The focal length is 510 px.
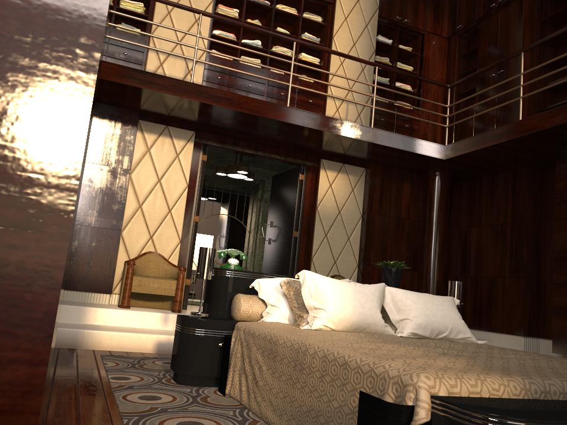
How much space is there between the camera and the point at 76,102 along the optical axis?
24.7 inches

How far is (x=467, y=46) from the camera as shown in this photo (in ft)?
22.5

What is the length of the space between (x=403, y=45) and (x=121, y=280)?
491 centimetres

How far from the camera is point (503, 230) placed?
5803 millimetres

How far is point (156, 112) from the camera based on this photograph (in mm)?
5113

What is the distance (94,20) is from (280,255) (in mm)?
5523

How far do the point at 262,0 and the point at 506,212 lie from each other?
376 cm

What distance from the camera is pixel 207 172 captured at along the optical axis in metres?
7.19

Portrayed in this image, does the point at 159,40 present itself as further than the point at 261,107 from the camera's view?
Yes

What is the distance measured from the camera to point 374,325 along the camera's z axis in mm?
2583

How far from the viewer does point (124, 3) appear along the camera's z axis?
17.8 feet

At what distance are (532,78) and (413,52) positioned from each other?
1643 millimetres

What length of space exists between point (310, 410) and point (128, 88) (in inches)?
142

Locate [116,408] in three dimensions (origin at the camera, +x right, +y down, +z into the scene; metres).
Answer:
(-0.70, 0.82, 2.13)

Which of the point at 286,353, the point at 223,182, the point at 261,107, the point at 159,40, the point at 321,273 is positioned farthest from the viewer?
the point at 223,182

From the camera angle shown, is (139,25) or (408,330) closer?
(408,330)

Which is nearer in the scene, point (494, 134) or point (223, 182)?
point (494, 134)

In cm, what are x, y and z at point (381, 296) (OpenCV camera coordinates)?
(52, 45, 273)

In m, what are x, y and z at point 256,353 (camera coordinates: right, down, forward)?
(-0.12, 0.65, 2.37)

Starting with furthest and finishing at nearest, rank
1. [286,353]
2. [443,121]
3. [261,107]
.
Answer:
[443,121], [261,107], [286,353]

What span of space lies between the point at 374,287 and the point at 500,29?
4.71 metres

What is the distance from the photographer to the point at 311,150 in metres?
5.85

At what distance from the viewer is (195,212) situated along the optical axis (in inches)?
216
